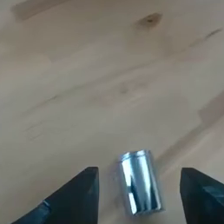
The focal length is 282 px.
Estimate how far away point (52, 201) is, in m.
0.076
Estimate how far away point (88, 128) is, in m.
0.135
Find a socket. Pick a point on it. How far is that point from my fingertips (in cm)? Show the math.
Where the fingertips would meet: at (141, 178), depth: about 11.0 cm
Socket: at (138, 183), depth: about 11.7 cm
Forward = object depth - fingertip depth = 11.7 - 11.0 = 0.7 cm
Right of the fingertips: about 0.0 cm
Down from the fingertips: about 0.3 cm
Distance = sqrt(forward^2 + right^2 + down^2) = sqrt(0.7^2 + 0.0^2 + 0.3^2) = 0.8 cm
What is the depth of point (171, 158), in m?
0.137
